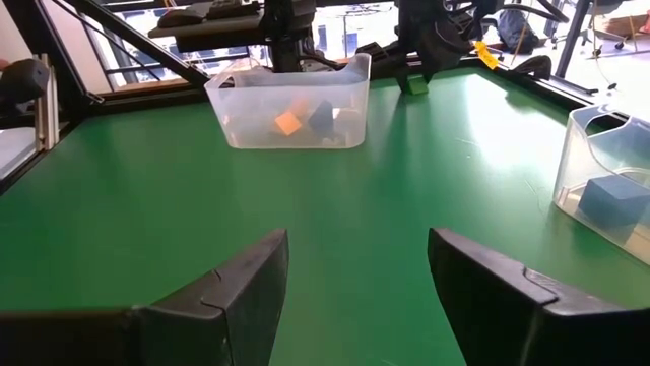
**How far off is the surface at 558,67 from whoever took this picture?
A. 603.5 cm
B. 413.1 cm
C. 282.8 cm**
C

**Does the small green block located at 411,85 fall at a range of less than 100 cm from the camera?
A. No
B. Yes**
B

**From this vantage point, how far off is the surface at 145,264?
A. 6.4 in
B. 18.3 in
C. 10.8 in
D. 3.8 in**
C

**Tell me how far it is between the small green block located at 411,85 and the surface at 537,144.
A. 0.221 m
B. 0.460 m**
A

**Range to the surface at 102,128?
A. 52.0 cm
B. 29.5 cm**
A

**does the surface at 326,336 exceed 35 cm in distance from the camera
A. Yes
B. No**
B

